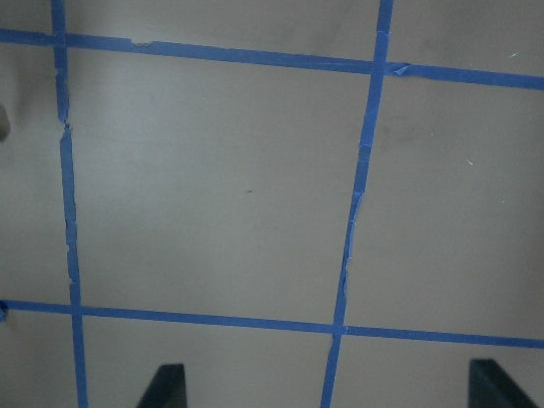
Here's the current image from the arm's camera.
Question: distance from camera to the point at (x=295, y=165)? No need to be exact.
Answer: 38 cm

Question: Find the depth of the point at (x=123, y=159). No need to be exact.
Answer: 38 cm

Question: please estimate depth for the point at (x=235, y=13)
No need to be exact.
Answer: 35 cm

Question: Is the point at (x=137, y=129) nearer the camera than the point at (x=237, y=372) is?
Answer: Yes

Question: I want to know how far the point at (x=511, y=223) is from the camera. No need to be exact.
Answer: 39 cm

Question: Say how far the point at (x=235, y=13) is from the point at (x=237, y=372). No need to be exact.
Answer: 32 cm

Question: Need depth of the point at (x=73, y=226) from the camera. No need to be exact.
Answer: 41 cm

